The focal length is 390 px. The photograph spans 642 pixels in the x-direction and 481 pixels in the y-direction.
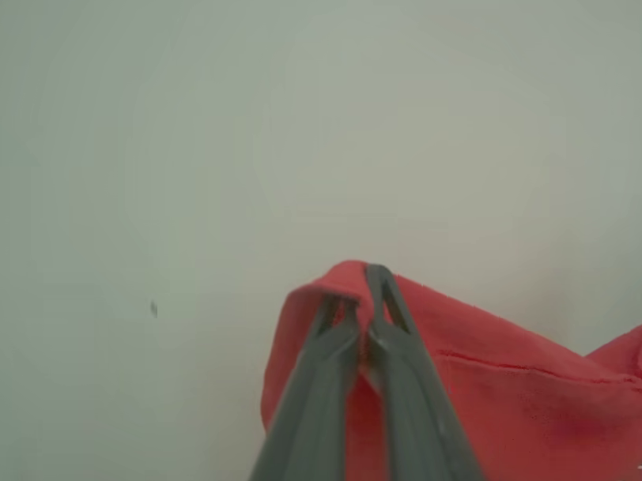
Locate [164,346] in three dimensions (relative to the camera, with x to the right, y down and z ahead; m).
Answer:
(-0.099, 0.068, 0.246)

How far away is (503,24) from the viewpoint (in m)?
0.360

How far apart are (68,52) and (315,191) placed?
5.88 inches

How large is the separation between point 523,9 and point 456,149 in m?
0.146

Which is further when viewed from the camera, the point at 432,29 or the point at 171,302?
the point at 432,29

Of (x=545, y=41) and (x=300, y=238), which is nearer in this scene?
(x=300, y=238)

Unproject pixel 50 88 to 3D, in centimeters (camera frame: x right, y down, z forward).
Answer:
(-13.4, -7.6, 19.9)

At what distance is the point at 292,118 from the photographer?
9.59 inches

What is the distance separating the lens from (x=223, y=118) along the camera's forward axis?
232 millimetres

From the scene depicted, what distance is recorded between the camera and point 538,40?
1.259 ft

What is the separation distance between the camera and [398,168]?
13.60 inches

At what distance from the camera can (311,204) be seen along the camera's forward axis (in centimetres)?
26.1

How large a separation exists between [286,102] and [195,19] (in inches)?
2.50

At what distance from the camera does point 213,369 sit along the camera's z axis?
26.3cm

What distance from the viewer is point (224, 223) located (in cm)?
24.5

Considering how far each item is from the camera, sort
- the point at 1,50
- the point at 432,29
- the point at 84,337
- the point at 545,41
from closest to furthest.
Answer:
the point at 1,50, the point at 84,337, the point at 432,29, the point at 545,41

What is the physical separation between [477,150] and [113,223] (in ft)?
1.148

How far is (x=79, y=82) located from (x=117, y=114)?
22 mm

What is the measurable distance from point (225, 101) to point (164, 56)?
38 mm

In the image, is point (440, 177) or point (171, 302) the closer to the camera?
point (171, 302)

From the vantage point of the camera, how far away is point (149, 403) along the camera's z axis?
249mm

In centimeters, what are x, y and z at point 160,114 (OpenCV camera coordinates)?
(-8.7, -6.9, 22.0)

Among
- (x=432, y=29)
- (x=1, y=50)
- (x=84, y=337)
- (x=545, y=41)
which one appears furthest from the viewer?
(x=545, y=41)
